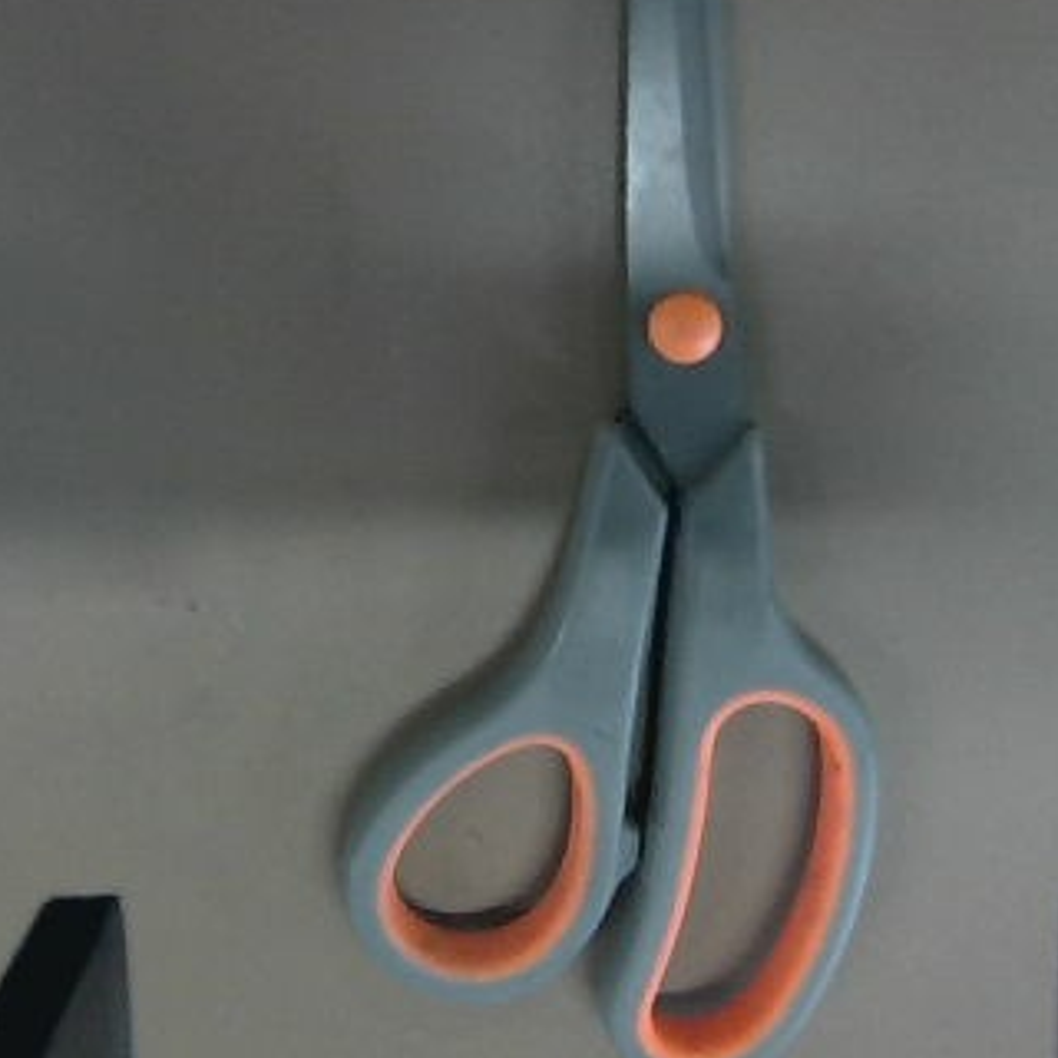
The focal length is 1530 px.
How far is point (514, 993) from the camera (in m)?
0.24
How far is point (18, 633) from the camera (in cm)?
22.5
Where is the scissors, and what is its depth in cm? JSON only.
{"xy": [666, 639], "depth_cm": 22.5}
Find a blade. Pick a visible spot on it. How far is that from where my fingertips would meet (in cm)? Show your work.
Where the fingertips would meet: pixel (583, 928), depth ≈ 16.0 cm
Blade: pixel (695, 408), depth ≈ 21.4 cm
Forward = object depth - fingertip depth = 21.4 - 16.0 = 5.4 cm
Right of the fingertips ≈ 2.0 cm
Down from the fingertips ≈ -5.3 cm
Distance = √(forward² + right² + down²) = √(5.4² + 2.0² + (-5.3)²) = 7.8 cm
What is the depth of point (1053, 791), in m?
0.24
